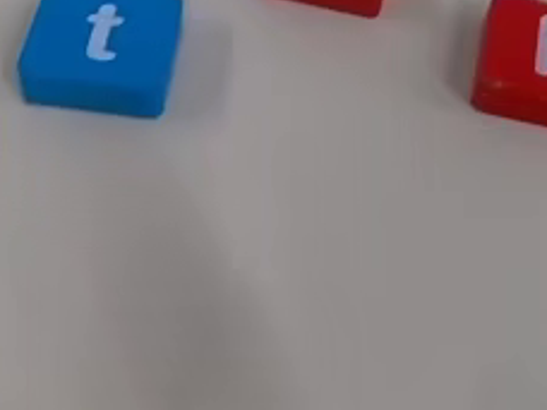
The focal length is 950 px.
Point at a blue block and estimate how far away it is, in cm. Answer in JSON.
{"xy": [101, 44], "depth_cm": 20.6}
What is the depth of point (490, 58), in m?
0.209
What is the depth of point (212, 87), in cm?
21.2
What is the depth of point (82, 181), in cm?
19.7
